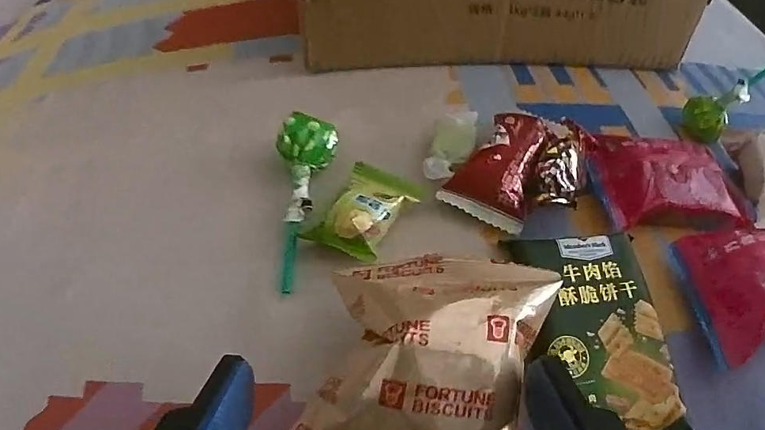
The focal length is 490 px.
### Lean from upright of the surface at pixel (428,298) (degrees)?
63

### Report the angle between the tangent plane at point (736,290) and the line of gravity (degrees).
46

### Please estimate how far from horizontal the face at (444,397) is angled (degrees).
27

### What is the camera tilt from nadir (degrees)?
40

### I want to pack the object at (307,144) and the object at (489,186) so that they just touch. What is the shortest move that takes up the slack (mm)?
42

